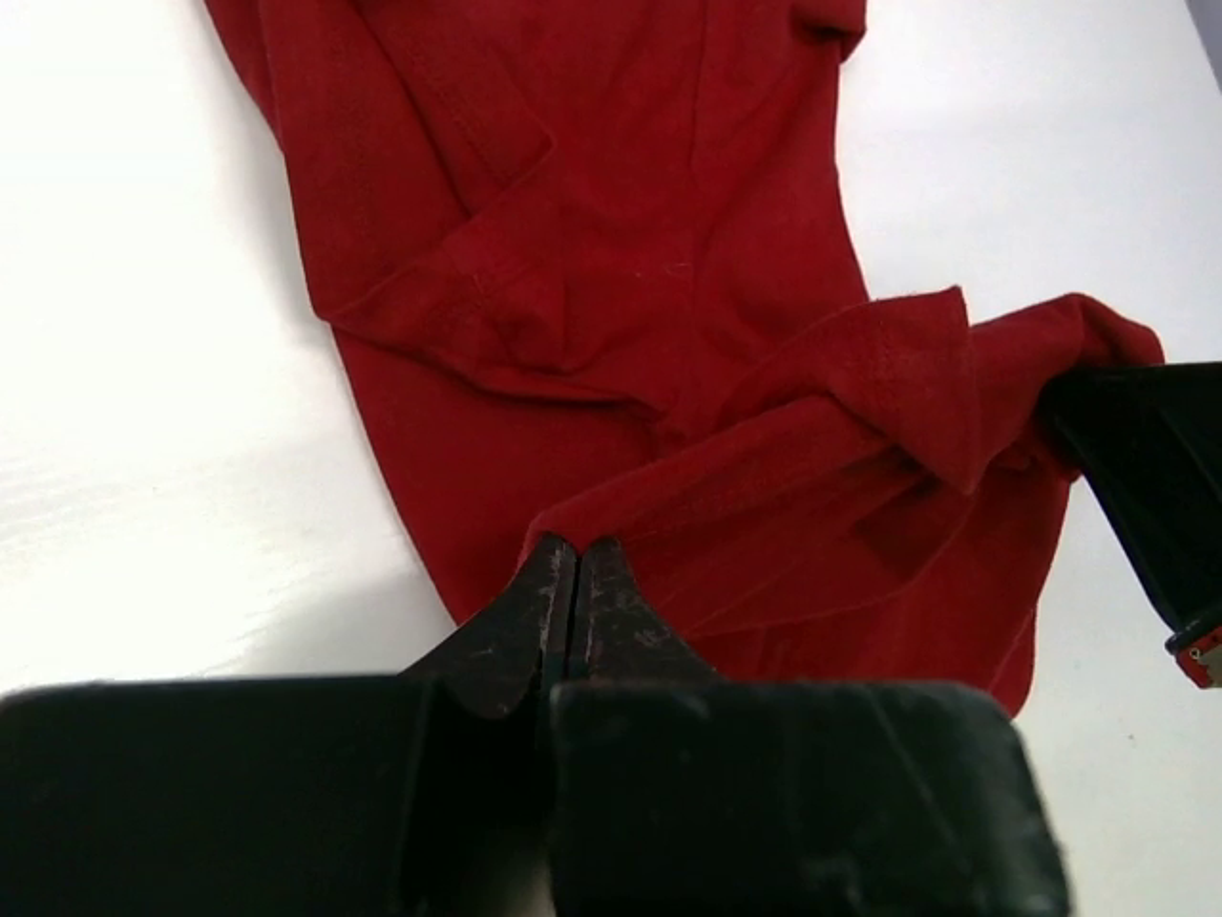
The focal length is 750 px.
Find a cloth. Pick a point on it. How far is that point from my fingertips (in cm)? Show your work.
Where the fingertips would meet: at (586, 550), depth ≈ 14.9 cm
Cloth: at (583, 276), depth ≈ 25.8 cm
Ahead = object depth - fingertip depth = 25.8 - 14.9 = 10.9 cm
Right of the fingertips ≈ -0.6 cm
Down from the fingertips ≈ -8.3 cm
Total distance = √(ahead² + right² + down²) = √(10.9² + (-0.6)² + (-8.3)²) = 13.7 cm
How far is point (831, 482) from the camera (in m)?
0.172
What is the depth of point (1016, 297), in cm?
36.8
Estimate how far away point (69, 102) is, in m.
0.227
